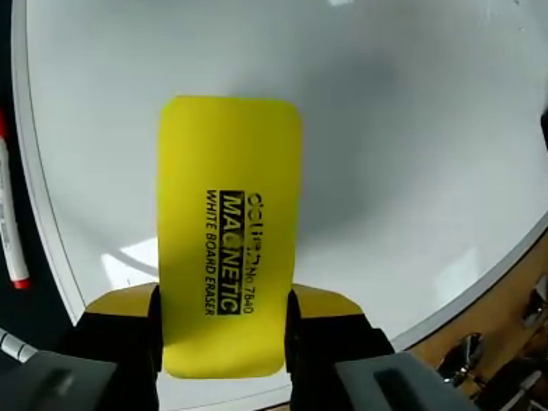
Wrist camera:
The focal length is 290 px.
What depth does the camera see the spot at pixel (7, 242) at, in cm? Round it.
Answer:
It's roughly 15cm from the lens.
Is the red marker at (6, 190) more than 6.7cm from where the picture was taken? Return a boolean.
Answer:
True
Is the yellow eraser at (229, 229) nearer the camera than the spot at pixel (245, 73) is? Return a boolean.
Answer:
True
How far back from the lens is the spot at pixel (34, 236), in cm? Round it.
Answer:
16cm, roughly.
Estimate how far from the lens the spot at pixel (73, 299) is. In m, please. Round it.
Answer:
0.16m, roughly.
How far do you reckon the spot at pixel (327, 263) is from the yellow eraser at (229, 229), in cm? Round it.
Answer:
Looks like 11cm.
